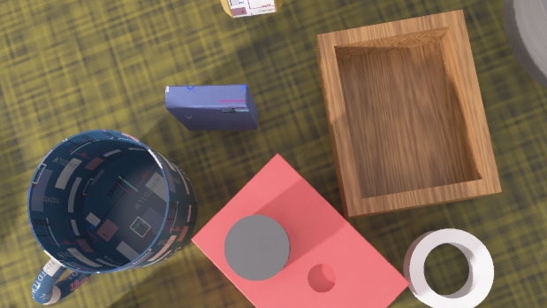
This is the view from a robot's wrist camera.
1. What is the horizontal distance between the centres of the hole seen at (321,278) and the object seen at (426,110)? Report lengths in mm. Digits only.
105
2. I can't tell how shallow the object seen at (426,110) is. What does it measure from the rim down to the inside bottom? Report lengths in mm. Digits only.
24
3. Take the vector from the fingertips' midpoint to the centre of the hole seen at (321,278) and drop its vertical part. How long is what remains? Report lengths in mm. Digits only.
25
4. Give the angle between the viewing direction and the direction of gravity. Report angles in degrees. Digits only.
11
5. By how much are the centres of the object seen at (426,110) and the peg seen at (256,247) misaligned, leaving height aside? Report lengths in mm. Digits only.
112
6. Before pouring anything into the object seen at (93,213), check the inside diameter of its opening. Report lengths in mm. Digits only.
71
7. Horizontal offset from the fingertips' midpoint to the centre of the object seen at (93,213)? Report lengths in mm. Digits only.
102
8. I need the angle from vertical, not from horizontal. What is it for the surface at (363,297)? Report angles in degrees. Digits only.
90
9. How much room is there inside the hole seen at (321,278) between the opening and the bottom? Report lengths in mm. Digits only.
4
